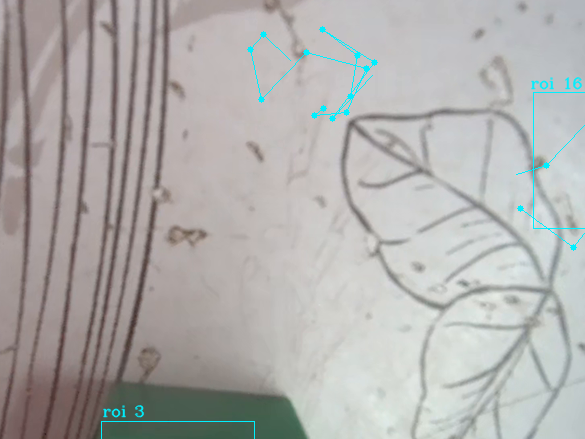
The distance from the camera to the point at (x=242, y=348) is 9.0 cm.
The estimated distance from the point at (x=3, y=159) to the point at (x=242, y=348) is 4.8 cm.
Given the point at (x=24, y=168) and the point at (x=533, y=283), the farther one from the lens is the point at (x=533, y=283).
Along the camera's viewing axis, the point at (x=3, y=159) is 7.9 cm out.
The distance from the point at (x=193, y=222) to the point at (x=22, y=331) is 3.3 cm.
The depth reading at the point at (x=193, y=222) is 8.6 cm.
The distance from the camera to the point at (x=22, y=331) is 8.2 cm.
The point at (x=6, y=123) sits 7.8 cm from the camera.
